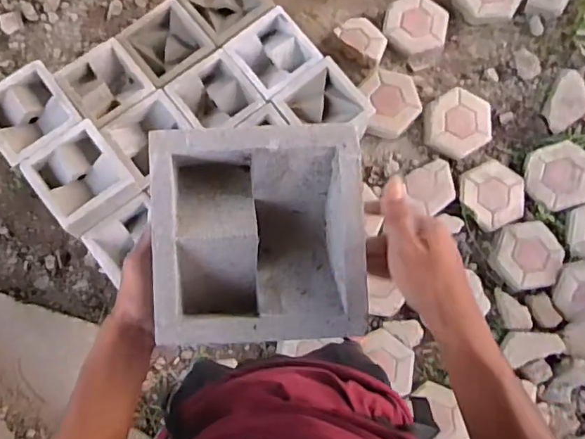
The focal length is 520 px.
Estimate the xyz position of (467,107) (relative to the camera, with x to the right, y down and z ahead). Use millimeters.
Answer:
(543, -346, 1679)

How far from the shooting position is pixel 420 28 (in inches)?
68.74

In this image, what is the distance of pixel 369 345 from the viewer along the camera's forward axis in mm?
1593

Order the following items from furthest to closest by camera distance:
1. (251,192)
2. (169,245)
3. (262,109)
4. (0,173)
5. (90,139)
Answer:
(0,173) > (262,109) > (90,139) > (251,192) > (169,245)

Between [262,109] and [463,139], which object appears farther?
[463,139]

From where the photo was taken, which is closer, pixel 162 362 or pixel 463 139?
pixel 162 362

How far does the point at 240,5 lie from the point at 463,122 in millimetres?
770

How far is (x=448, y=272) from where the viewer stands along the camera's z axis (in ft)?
1.447

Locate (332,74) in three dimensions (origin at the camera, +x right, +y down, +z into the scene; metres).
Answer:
(0.103, -0.387, 1.419)

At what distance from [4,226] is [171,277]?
1.285 meters

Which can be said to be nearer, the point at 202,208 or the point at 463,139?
the point at 202,208

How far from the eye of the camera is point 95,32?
1711mm

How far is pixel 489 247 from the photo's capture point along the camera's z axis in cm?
166.4

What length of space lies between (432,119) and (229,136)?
4.297ft

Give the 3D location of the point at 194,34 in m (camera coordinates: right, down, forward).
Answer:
(-0.274, -0.510, 1.447)

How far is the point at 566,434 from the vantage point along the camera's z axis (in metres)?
1.593

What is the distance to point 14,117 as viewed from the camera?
4.072ft

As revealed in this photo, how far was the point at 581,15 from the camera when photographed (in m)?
1.756

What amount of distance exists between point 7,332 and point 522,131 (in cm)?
166.0

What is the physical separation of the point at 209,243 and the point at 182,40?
3.674 feet

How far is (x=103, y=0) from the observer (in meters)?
1.722

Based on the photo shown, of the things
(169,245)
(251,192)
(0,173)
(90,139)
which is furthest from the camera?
(0,173)

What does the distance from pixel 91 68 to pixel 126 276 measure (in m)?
1.065
